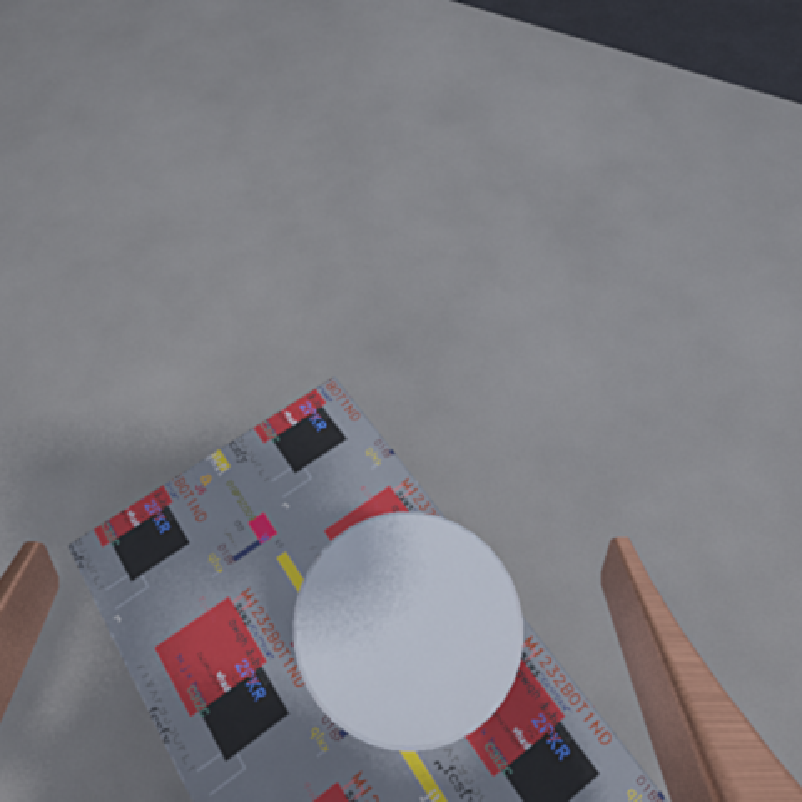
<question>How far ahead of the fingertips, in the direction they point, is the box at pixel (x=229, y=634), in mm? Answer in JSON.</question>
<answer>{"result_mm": 33}</answer>
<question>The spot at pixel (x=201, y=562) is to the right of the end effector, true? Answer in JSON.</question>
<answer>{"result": false}</answer>
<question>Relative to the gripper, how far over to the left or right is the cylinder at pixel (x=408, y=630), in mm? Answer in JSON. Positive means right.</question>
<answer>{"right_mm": 15}</answer>
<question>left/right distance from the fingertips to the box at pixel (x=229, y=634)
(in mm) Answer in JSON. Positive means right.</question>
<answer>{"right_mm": -34}</answer>
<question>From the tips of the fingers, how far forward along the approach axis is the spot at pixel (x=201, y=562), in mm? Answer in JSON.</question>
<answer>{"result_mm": 53}</answer>
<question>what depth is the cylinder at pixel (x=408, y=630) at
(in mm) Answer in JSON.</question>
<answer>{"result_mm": 128}</answer>
